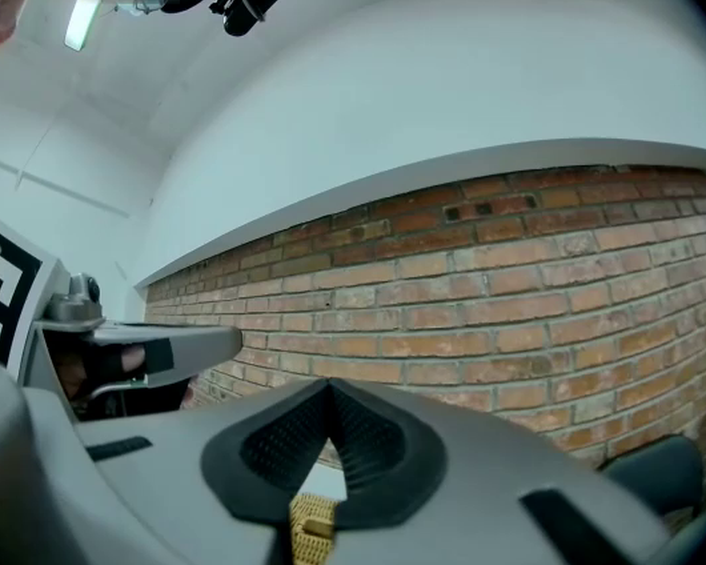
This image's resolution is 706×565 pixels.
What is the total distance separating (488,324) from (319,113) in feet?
2.29

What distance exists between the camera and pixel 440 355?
0.39 meters

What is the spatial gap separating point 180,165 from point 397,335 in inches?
70.89

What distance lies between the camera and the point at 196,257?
0.74 meters

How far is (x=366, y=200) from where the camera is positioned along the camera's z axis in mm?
476

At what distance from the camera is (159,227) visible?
3.207 feet

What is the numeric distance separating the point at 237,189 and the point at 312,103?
1.259 feet

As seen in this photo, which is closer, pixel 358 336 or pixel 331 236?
pixel 358 336

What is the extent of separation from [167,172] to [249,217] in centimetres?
180.9

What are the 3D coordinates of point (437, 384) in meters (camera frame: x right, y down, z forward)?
(0.177, 0.209, 0.381)

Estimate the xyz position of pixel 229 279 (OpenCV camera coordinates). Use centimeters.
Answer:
(-50.0, -1.3, 72.9)

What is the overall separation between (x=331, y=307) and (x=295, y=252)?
0.22 meters

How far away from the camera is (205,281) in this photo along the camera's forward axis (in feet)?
2.67

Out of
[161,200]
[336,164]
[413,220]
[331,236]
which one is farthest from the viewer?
[161,200]

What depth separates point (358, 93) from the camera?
442mm

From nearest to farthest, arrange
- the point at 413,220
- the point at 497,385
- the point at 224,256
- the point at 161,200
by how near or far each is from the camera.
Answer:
the point at 497,385 < the point at 413,220 < the point at 224,256 < the point at 161,200

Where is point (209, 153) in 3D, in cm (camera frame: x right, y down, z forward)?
(-74.4, -69.2, 79.9)

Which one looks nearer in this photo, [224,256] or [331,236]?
[331,236]

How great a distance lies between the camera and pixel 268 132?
579 mm

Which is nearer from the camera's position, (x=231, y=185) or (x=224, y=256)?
(x=231, y=185)

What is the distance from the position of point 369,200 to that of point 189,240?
0.76 meters

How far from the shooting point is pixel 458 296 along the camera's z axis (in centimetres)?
40.4

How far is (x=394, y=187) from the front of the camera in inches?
16.72
